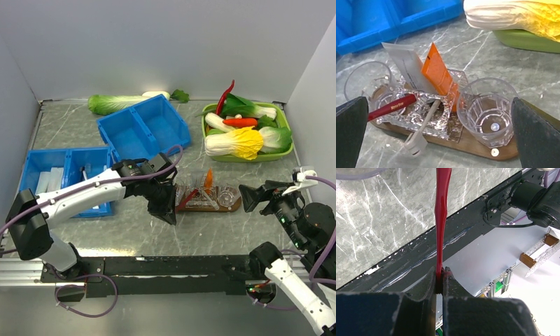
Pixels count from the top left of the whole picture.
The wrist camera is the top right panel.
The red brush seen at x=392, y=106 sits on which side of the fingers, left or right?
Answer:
left
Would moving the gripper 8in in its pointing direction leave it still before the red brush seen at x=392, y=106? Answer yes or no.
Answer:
no
